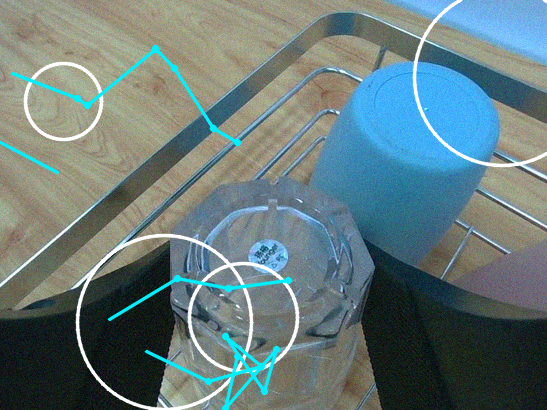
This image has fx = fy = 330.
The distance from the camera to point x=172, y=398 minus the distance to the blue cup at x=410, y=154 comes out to 3.3 inches.
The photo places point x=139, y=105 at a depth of 11.9 inches.
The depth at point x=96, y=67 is 12.9 inches.
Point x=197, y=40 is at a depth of 13.4 inches.
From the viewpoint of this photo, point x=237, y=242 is 4.1 inches away.
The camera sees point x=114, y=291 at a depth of 3.5 inches.
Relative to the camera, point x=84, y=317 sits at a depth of 2.8 inches.
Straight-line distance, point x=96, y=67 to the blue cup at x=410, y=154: 13.2 inches.
